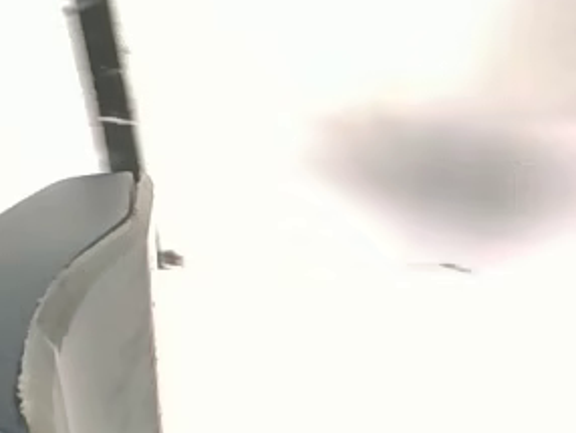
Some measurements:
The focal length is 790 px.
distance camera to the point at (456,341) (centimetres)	34.3
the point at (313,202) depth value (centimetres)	31.8
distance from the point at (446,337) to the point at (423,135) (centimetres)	9.0
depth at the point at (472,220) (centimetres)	31.7
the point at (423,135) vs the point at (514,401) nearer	point at (423,135)
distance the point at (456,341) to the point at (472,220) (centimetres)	5.6
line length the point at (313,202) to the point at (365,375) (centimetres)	8.7
